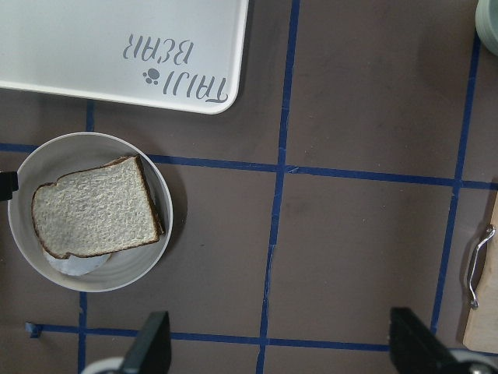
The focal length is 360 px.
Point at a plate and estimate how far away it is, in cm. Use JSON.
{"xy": [78, 151], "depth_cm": 45.0}
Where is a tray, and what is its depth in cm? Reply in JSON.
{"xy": [170, 54], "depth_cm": 44.6}
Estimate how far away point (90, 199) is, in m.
0.428
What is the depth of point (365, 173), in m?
0.476
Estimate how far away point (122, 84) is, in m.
0.448
